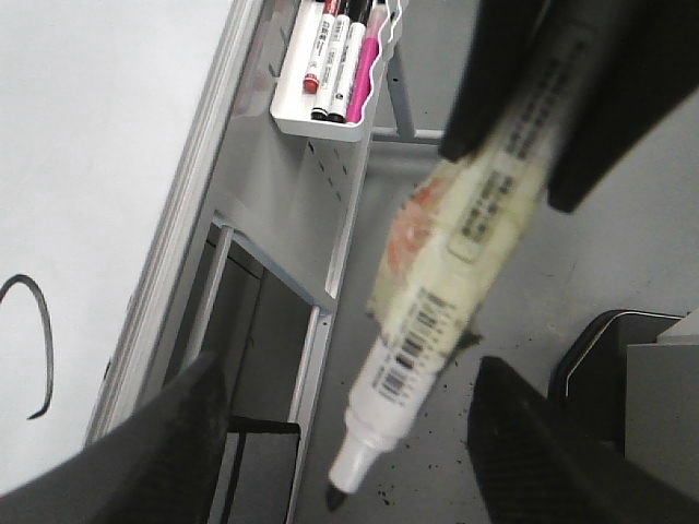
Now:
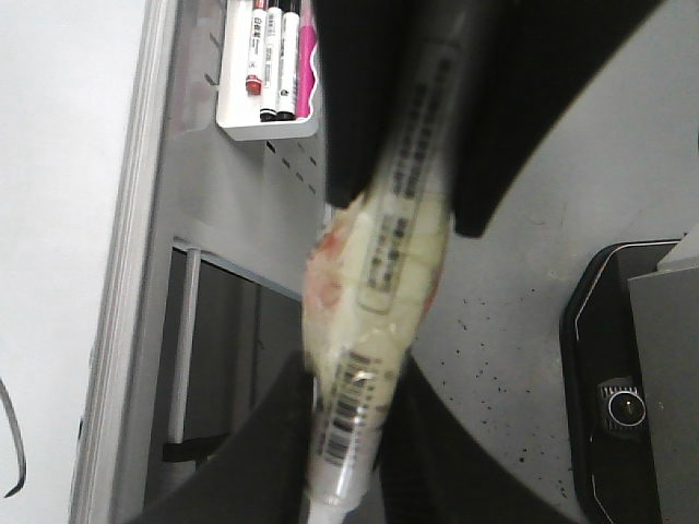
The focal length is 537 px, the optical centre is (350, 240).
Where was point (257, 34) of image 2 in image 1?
[323, 37]
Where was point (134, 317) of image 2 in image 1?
[174, 274]
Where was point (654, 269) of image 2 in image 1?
[654, 340]
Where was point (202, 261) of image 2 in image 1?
[232, 241]
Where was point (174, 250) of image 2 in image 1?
[211, 224]
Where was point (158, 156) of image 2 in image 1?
[223, 129]
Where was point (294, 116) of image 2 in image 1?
[344, 119]
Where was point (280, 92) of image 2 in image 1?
[335, 95]
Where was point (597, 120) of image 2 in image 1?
[621, 187]
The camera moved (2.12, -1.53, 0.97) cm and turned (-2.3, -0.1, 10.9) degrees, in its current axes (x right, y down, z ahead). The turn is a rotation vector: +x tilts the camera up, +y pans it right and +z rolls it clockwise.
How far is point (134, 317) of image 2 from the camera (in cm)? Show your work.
Match in image 1: (174, 274)
Lens distortion: small
With the camera's turn undone = (174, 274) rotated by (2.3, 0.1, -10.9) degrees = (183, 285)
Parallax in x = 183 - 134 = 49 px
Pixels from centre = 183 - 350 = -167 px
Depth = (focal length * move right - pixels from centre * move ahead) / parallax = (537 * 2.12 - (-167) * 0.97) / 49 = (1138.44 - (-161.99)) / 49 = 1300.43 / 49 = 26.5 cm
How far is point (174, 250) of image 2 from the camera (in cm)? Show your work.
Match in image 1: (211, 224)
Lens distortion: small
With the camera's turn undone = (211, 224) rotated by (2.3, 0.1, -10.9) degrees = (209, 229)
Parallax in x = 209 - 174 = 35 px
Pixels from centre = 209 - 350 = -141 px
Depth = (focal length * move right - pixels from centre * move ahead) / parallax = (537 * 2.12 - (-141) * 0.97) / 35 = (1138.44 - (-136.77)) / 35 = 1275.21 / 35 = 36.4 cm
